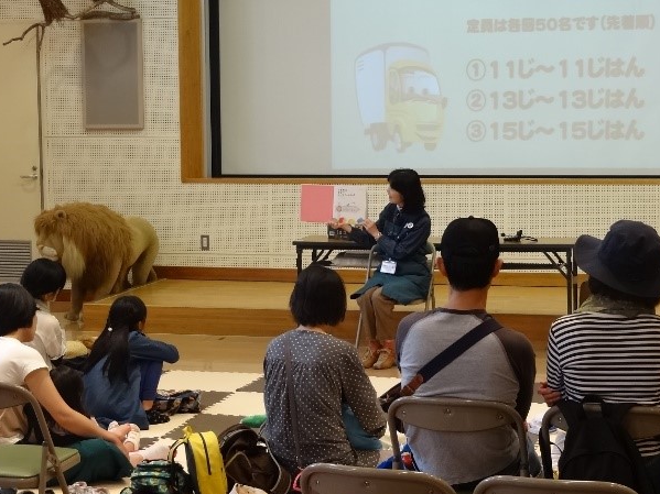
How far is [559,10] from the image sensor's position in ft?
28.6

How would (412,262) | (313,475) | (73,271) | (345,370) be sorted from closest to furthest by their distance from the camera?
(313,475) → (345,370) → (412,262) → (73,271)

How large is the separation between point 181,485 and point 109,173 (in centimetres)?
559

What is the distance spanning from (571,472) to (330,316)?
134 cm

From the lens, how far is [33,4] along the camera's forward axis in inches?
367

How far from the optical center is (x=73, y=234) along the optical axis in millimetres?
8045

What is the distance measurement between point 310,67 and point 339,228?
93.5 inches

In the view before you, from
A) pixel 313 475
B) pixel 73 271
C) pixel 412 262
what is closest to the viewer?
pixel 313 475

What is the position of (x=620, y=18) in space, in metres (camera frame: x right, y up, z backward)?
(2.19, 1.73, -8.63)

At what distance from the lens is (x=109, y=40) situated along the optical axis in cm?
925

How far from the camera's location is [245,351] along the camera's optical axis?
23.6 feet

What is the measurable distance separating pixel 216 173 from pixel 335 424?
225 inches

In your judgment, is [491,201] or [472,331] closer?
[472,331]

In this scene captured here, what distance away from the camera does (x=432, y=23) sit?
29.3 feet

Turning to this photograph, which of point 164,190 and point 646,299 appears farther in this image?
point 164,190

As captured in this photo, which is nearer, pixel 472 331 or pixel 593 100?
pixel 472 331

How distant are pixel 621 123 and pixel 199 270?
3.52 m

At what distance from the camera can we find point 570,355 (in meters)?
2.93

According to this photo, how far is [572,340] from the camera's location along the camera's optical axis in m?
2.92

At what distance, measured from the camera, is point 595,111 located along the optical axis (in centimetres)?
872

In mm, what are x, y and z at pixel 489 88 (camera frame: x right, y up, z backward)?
(1235, 1227, -8864)

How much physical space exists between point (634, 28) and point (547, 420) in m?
6.31

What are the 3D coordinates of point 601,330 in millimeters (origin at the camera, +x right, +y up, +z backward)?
(687, -212, -2908)
